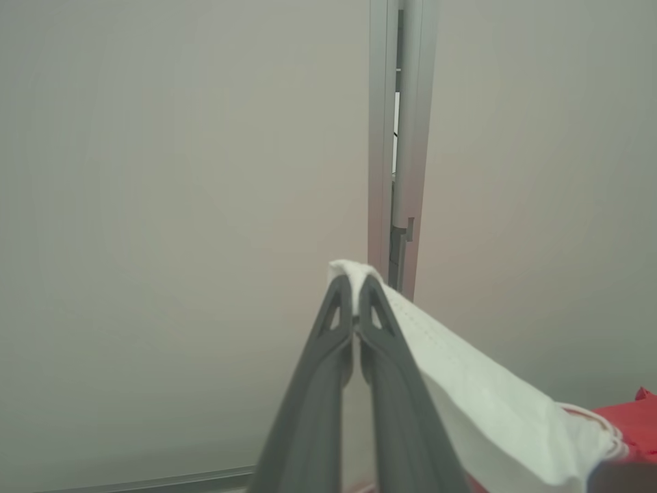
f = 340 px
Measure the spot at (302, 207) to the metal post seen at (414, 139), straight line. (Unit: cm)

15.6 cm

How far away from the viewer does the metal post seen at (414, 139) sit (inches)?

15.5 in

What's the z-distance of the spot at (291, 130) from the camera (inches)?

14.7 in

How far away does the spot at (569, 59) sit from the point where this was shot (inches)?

14.3 in

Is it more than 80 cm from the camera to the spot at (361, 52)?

no

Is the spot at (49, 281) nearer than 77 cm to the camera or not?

yes

